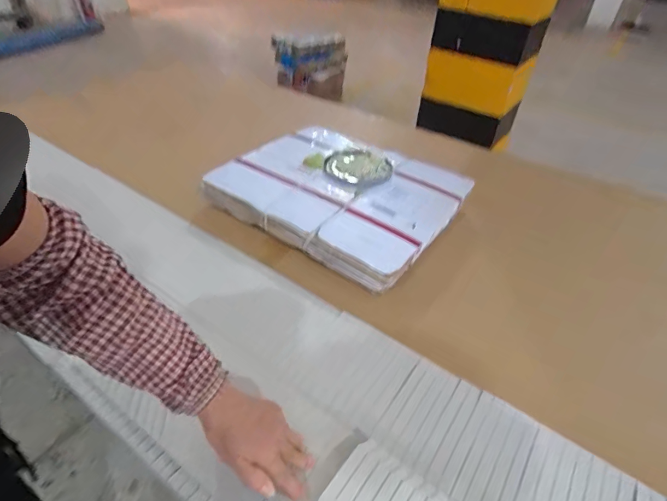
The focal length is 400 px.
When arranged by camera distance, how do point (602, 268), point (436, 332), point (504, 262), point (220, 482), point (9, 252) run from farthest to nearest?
point (436, 332) > point (504, 262) > point (602, 268) > point (220, 482) > point (9, 252)

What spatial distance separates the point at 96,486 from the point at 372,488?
38.86 inches

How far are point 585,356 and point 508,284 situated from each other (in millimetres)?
253

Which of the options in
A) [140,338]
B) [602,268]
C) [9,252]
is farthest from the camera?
[602,268]

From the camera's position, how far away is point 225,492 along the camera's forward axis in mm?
475

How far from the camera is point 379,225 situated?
81.4cm

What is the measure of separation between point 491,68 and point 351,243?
4.143 feet

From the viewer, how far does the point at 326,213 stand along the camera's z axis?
2.795ft

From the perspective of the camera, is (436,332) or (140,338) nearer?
(140,338)

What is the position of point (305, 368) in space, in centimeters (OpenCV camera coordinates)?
(-4.5, 18.8, 63.8)

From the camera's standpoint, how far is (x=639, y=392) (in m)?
0.943

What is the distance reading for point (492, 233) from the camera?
3.332ft

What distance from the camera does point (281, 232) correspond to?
83.2 cm

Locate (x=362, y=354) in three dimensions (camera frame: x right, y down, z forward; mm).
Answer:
(48, 171, 660)

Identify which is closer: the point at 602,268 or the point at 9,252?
the point at 9,252

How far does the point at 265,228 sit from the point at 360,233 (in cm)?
20.4

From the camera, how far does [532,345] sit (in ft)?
3.380

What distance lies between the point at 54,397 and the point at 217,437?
1.042m

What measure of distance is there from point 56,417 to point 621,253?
1512 mm

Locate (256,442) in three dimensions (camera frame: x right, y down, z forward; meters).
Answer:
(-0.085, 0.210, 0.438)

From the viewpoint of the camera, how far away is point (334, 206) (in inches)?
33.43

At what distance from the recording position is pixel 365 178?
94.6 centimetres
